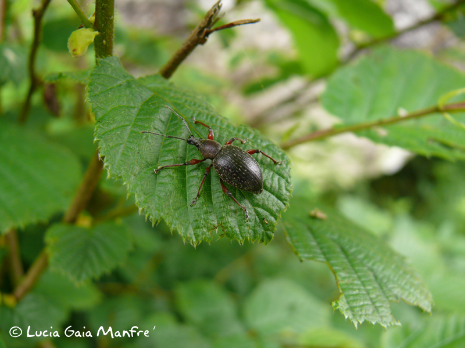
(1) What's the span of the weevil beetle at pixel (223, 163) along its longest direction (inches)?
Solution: Around 0.7in
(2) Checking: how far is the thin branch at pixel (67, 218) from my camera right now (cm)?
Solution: Around 5.9cm
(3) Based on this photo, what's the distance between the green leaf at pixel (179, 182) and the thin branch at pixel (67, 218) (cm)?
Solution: Around 2.7cm
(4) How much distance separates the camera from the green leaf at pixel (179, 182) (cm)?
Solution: Around 4.4cm
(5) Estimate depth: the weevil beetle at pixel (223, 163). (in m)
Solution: Around 0.050m
